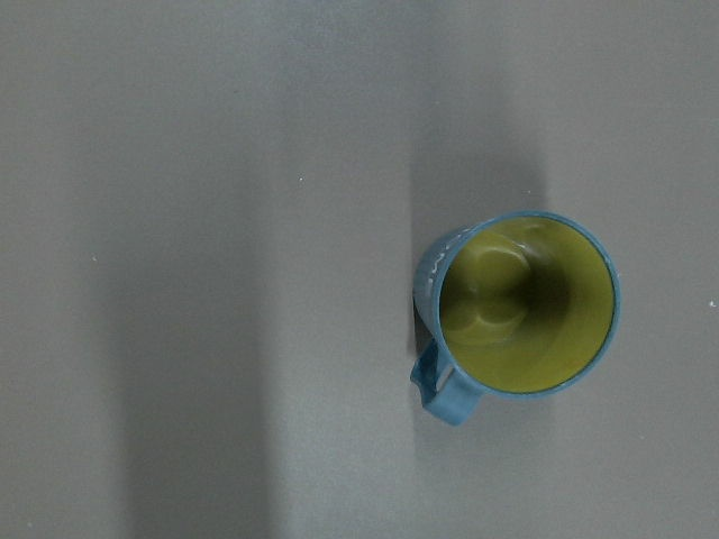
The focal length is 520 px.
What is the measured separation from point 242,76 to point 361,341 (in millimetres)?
179

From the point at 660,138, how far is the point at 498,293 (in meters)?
0.140

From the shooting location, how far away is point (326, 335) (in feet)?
1.066

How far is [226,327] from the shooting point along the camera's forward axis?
12.71 inches

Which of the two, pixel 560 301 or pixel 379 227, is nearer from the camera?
pixel 560 301

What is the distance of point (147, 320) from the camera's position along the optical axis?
32.1 cm

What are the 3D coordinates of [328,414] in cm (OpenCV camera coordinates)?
(-2.0, 9.2, 32.6)

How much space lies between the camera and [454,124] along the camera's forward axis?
322 mm

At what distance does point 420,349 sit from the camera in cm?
32.7

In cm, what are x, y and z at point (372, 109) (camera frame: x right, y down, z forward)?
(0.7, -9.8, 32.0)

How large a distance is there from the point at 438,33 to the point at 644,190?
0.530 ft

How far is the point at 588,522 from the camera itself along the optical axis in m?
0.333

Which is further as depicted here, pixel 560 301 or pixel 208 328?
pixel 208 328

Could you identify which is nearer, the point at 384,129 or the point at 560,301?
the point at 560,301

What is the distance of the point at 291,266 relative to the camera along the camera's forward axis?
323mm

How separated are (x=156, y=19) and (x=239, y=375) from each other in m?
0.223

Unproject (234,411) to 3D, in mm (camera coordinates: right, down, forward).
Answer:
(-79, 90, 324)

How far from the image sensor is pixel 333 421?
1.071ft

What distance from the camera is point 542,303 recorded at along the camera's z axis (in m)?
0.313

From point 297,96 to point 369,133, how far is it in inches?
1.94

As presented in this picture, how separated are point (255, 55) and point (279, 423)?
22.8 centimetres
